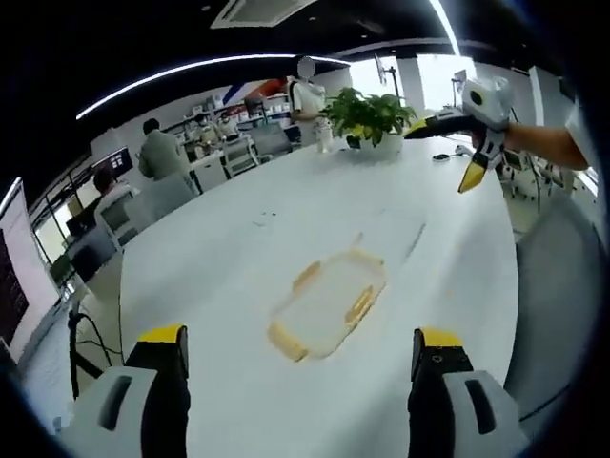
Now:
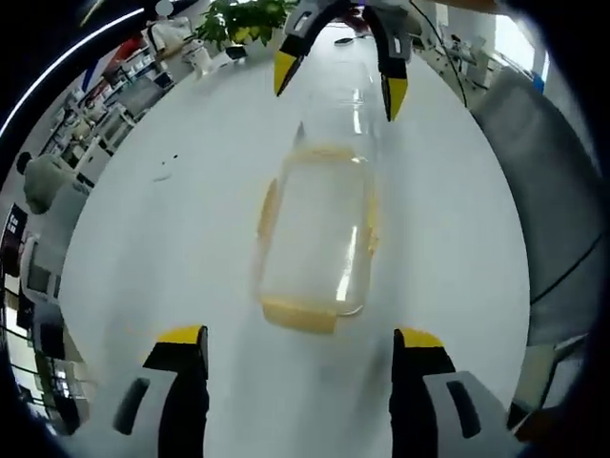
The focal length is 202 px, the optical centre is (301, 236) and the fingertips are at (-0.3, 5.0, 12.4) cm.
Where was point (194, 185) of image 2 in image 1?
[276, 241]
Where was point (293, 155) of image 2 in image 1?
[345, 251]
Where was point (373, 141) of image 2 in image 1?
[405, 260]
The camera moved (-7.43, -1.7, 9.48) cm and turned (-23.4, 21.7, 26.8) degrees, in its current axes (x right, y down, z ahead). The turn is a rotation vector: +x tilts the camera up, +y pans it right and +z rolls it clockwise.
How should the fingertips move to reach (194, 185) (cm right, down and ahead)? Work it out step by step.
In image 1: (276, 241)
Lens distortion: too large to triangulate
Depth by eye: about 27.3 cm
Right of the camera: about -16.5 cm
Down from the camera: about -7.8 cm
From the fingertips = (right, down, depth) - fingertips = (-16.5, -7.8, 27.3) - (-0.3, 5.0, 12.4) = (-16.2, -12.8, 14.9) cm
Between the fingers? no
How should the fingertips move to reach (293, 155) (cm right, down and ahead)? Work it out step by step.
In image 1: (345, 251)
Lens distortion: small
Without the rotation = (345, 251) rotated by (23.4, -21.7, -26.8) degrees = (251, 164)
Disparity in x = 251 - 293 = -42 px
Pixels from centre = 251 - 301 = -50 px
Depth = (focal length * move right - pixels from centre * move ahead) / disparity = (202 * (-7.43) - (-50) * 9.48) / (-42) = (-1500.86 - (-474)) / (-42) = -1026.86 / (-42) = 24.4 cm
Right of the camera: about -1.1 cm
Down from the camera: about -10.5 cm
From the fingertips = (right, down, depth) - fingertips = (-1.1, -10.5, 24.4) - (-0.3, 5.0, 12.4) = (-0.8, -15.5, 12.0) cm
Between the fingers? no
